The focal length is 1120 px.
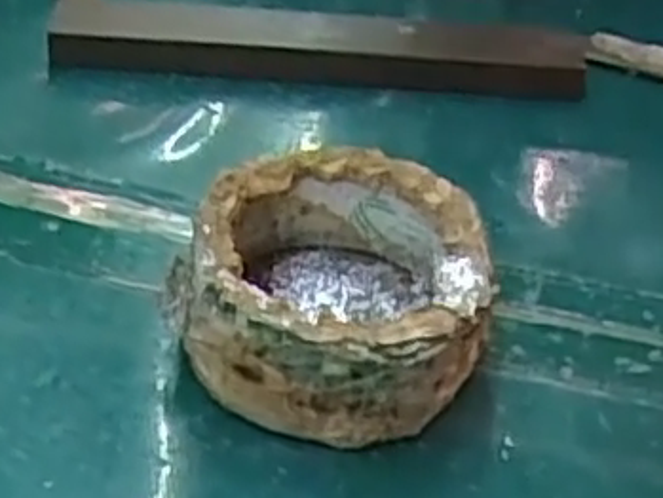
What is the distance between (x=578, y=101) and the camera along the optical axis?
0.45 m

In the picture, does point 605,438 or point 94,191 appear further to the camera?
point 94,191

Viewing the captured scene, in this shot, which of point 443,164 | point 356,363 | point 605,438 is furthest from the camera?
point 443,164

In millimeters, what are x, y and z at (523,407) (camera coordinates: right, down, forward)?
(54, 45, 322)

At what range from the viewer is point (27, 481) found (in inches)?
11.22

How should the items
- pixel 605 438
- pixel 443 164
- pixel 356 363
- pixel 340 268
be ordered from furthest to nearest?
1. pixel 443 164
2. pixel 340 268
3. pixel 605 438
4. pixel 356 363

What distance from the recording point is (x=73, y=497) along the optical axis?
0.927 ft

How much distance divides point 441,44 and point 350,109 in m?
0.04

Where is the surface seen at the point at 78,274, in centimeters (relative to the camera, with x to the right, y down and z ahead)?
(-7.8, 0.8, 34.3)

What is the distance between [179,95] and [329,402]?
175 mm

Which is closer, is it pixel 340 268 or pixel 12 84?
pixel 340 268

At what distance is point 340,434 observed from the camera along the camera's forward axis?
0.988 ft

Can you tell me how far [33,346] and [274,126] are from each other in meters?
0.14

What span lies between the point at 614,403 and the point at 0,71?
260 mm

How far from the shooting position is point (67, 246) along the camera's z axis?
1.160ft

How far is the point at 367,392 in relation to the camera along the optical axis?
0.29 m

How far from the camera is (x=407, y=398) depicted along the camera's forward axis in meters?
0.30

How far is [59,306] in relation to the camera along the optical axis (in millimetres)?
331

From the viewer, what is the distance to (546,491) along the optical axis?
300 millimetres

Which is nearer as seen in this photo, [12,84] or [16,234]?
[16,234]

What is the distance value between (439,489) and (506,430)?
0.03 m

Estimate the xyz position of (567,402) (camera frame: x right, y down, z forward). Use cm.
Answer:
(6.7, 4.4, 32.5)

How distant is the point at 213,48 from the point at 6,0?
4.14 inches
